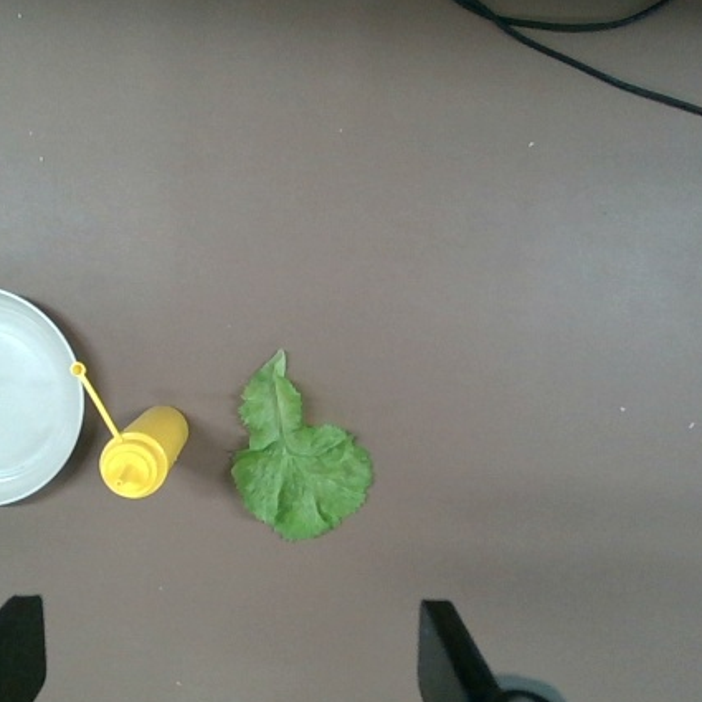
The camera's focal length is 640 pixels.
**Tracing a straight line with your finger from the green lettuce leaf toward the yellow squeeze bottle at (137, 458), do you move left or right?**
Left.

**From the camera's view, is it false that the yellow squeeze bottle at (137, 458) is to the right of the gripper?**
Yes.

